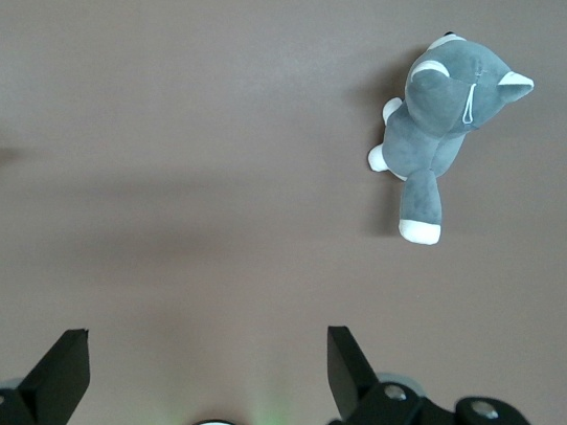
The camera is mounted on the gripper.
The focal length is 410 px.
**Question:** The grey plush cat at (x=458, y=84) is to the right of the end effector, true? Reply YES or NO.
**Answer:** YES.

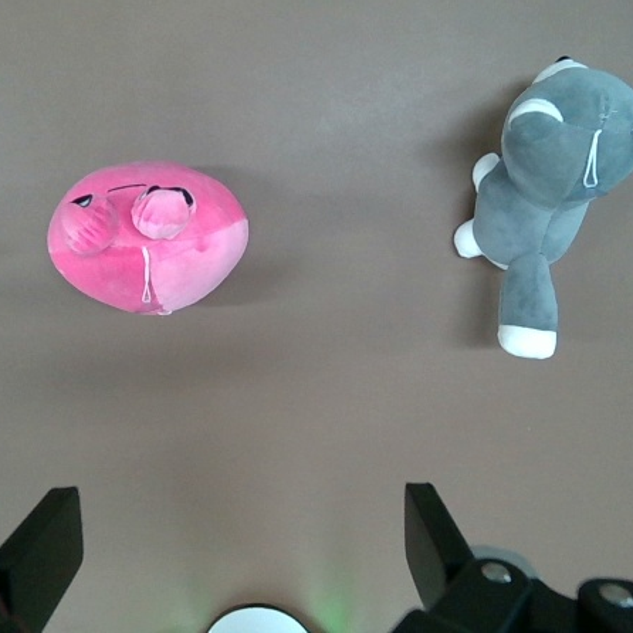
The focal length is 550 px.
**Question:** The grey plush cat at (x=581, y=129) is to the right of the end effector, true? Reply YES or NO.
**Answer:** YES.

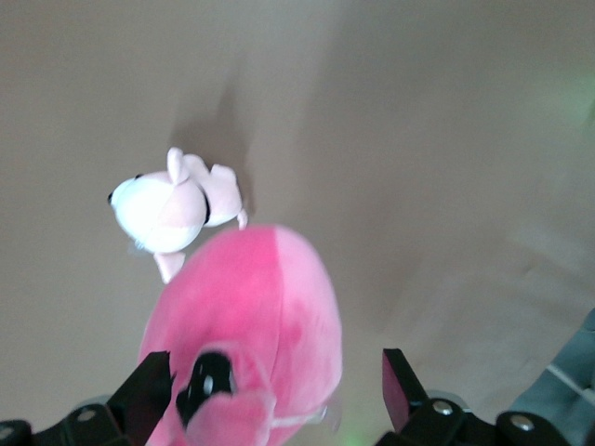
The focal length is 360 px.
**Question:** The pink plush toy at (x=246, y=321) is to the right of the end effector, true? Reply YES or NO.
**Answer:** NO.

